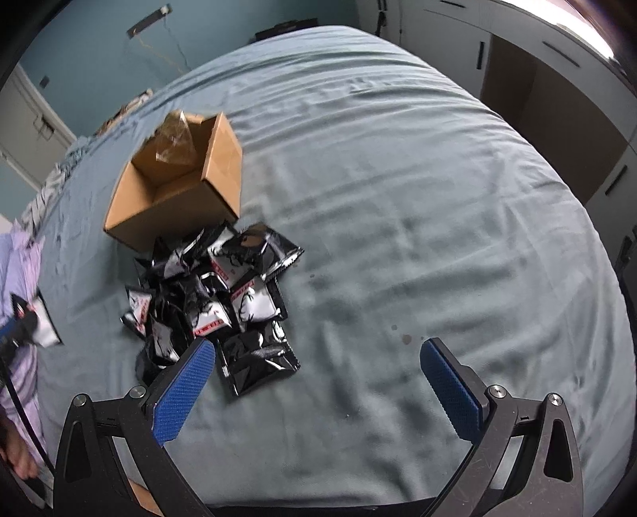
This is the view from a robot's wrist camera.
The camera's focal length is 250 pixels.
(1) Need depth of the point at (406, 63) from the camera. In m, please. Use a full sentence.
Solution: Along the camera's viewing axis, the point at (406, 63) is 0.401 m out.
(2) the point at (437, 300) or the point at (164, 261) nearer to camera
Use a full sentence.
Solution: Of the point at (437, 300) and the point at (164, 261), the camera is closer to the point at (437, 300).
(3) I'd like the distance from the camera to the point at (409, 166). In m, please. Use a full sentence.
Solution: Looking through the camera, the point at (409, 166) is about 0.295 m away.
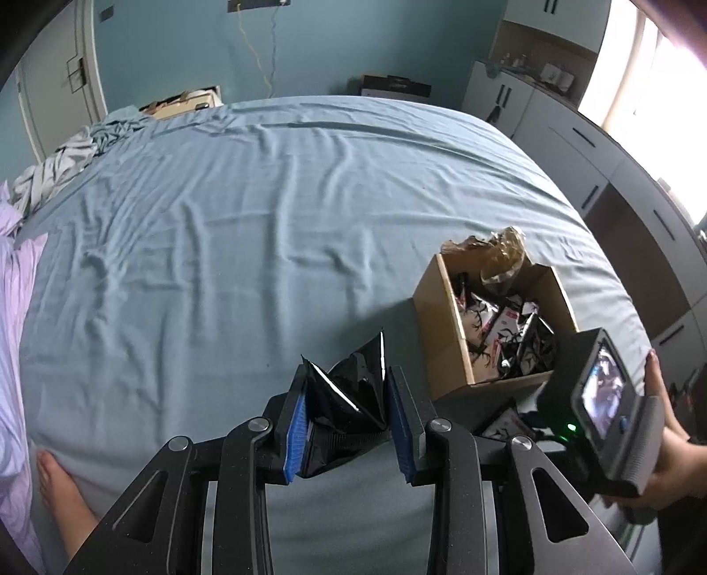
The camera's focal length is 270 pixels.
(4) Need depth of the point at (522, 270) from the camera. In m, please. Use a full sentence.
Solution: Along the camera's viewing axis, the point at (522, 270) is 0.276 m out.
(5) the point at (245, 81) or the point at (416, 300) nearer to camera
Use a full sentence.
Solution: Of the point at (245, 81) and the point at (416, 300), the camera is closer to the point at (416, 300).
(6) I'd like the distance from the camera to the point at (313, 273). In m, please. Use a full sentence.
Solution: Looking through the camera, the point at (313, 273) is about 0.308 m away.
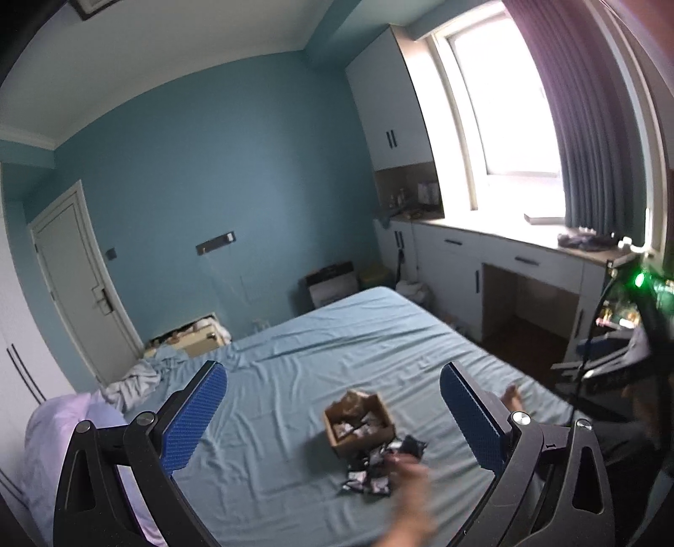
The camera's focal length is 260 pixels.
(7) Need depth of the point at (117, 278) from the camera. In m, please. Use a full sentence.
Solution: Along the camera's viewing axis, the point at (117, 278) is 1.616 m out.
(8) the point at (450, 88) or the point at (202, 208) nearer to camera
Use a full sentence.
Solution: Of the point at (450, 88) and the point at (202, 208), the camera is closer to the point at (450, 88).
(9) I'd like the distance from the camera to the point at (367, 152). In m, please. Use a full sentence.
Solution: Looking through the camera, the point at (367, 152) is about 2.108 m away.
